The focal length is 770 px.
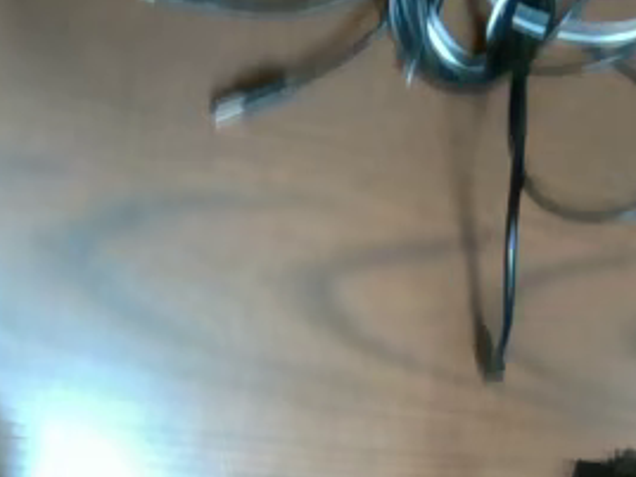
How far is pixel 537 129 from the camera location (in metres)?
0.388

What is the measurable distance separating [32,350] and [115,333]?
0.117 feet

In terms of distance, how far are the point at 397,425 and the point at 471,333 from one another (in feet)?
0.191

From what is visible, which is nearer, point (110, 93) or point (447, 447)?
point (110, 93)

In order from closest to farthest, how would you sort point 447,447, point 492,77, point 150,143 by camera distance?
point 150,143 < point 492,77 < point 447,447

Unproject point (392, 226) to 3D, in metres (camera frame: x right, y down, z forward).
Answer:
(0.034, -0.006, 0.368)

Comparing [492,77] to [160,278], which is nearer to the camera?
[160,278]

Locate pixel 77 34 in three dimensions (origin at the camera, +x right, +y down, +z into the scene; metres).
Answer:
(-0.098, -0.083, 0.301)

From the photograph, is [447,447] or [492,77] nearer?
[492,77]

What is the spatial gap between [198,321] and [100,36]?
12.9 centimetres

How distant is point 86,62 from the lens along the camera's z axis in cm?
30.5

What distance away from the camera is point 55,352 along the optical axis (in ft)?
1.048

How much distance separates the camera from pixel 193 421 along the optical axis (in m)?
0.348

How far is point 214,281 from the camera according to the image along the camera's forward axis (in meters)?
0.341

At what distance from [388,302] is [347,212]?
4.9 cm

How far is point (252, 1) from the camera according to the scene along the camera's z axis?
0.326 metres

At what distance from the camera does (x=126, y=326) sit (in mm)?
329

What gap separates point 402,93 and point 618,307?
0.169 metres

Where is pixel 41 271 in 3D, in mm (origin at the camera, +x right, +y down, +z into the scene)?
(-116, 14, 312)

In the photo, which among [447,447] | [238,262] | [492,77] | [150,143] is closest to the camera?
[150,143]

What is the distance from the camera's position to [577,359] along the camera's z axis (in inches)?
16.55

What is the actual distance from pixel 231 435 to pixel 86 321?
0.087 metres

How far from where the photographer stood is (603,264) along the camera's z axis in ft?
1.367
